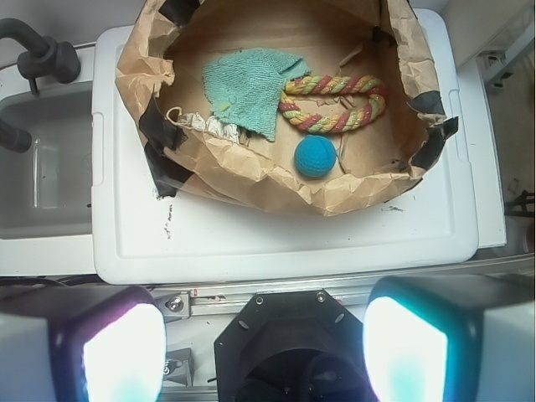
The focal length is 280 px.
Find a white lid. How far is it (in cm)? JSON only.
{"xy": [277, 238], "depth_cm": 28.2}
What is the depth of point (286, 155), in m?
0.287
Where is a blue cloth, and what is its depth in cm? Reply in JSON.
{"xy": [246, 85], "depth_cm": 28.4}
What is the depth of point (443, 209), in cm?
28.1
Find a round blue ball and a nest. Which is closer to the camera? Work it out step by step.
Round blue ball: at (316, 156), depth ≈ 26.4 cm
Nest: at (251, 172), depth ≈ 18.6 cm
Compare the depths: 18.6 < 26.4
Closer: nest
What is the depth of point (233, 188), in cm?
20.0
